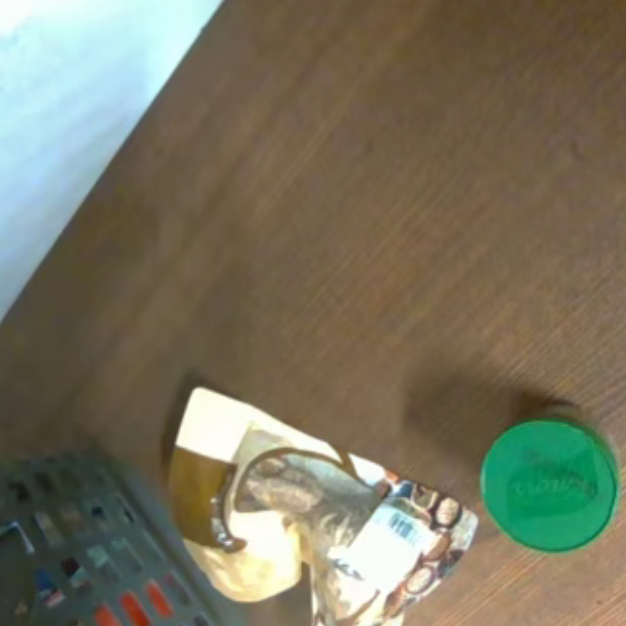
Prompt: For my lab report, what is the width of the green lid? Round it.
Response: 7 centimeters.

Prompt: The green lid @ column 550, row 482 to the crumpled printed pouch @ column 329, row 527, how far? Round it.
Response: 15 centimeters.

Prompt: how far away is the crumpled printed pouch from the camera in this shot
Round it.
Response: 40 centimeters.

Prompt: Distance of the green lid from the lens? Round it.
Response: 31 centimeters.

